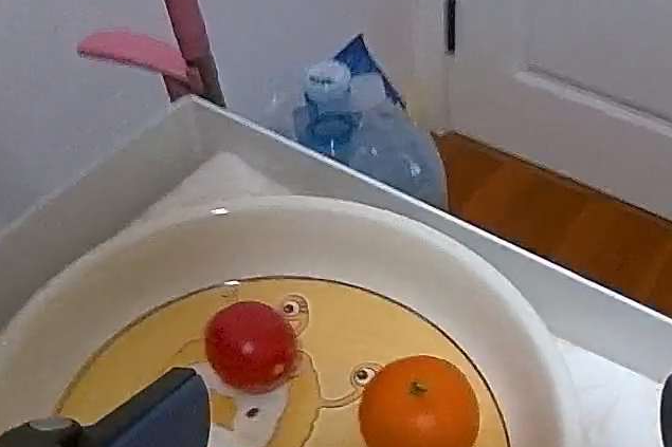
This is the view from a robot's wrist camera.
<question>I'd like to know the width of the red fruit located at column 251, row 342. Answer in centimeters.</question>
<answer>3cm.</answer>
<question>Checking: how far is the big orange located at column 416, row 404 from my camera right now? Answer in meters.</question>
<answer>0.23m.</answer>
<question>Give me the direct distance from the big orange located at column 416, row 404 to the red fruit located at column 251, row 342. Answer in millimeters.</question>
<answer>62mm.</answer>
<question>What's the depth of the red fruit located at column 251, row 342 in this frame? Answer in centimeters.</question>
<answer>26cm.</answer>
